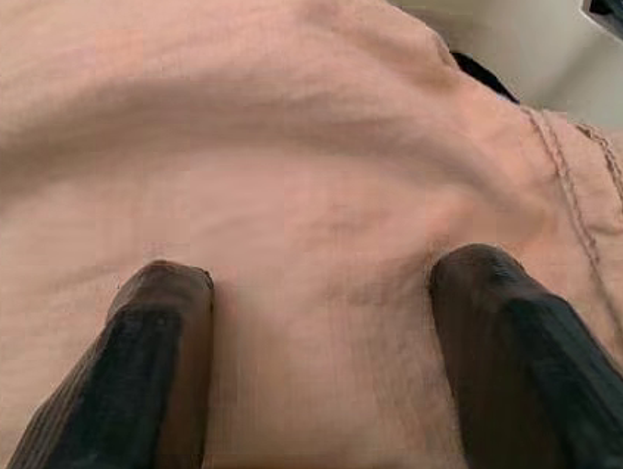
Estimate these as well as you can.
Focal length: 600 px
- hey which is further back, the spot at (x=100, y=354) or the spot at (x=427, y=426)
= spot at (x=427, y=426)
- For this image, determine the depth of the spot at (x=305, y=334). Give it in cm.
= 9.9
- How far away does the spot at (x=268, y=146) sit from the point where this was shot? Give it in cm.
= 11.0
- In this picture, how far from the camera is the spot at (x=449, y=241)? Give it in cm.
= 11.0
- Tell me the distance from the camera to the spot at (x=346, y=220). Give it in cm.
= 10.7
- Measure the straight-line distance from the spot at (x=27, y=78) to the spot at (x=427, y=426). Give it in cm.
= 9.0
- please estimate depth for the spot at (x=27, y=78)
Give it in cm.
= 10.4
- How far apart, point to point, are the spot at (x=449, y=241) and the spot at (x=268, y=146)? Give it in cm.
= 3.7
